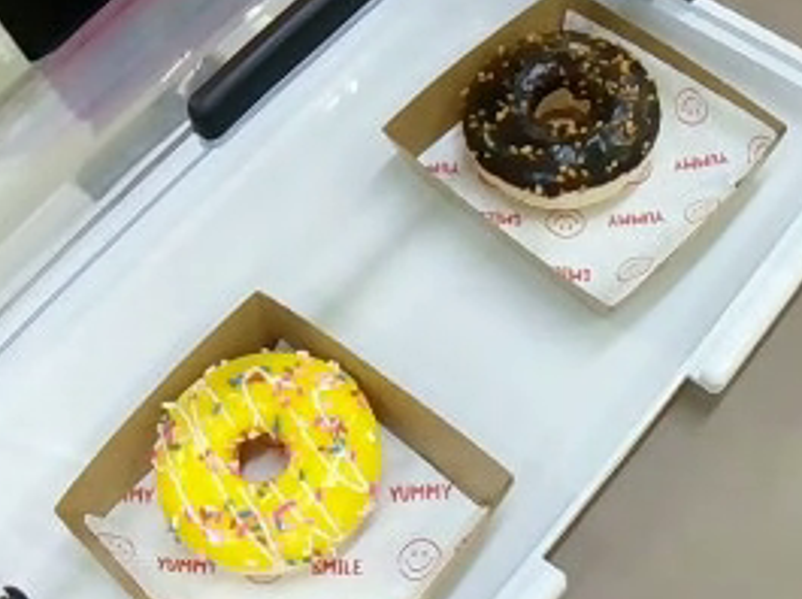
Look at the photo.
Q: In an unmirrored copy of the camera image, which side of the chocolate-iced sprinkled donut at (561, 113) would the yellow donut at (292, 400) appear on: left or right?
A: left
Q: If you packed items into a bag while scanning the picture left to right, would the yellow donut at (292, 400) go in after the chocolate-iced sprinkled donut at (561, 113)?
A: no
